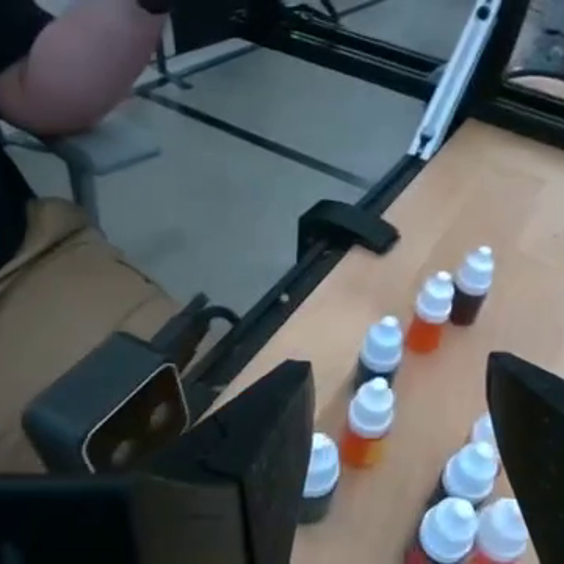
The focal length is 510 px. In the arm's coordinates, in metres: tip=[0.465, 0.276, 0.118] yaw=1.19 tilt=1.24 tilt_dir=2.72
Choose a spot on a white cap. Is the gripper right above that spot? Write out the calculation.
White cap: pixel (450, 522)
Where the gripper would land: below the image
Gap right in the image ≈ 0.031 m
Gap up in the image ≈ 0.006 m
Image right, in the arm's axes = (cos(yaw), sin(yaw)) = (cos(1.19), sin(1.19)) = (0.372, 0.928)
Image up, in the arm's axes = (-sin(yaw), cos(yaw)) = (-0.928, 0.372)
Move = gap right * image right + gap up * image up = 0.031 * (0.372, 0.928) + 0.006 * (-0.928, 0.372) = (0.006, 0.031) m
Goal = tip + move = (0.465, 0.276) + (0.006, 0.031) = (0.471, 0.307) m
Distance to move = sqrt(0.006^2 + 0.031^2) = 0.032 m
Lined up (within 0.02 m)? 0.032 >= 0.02, so no
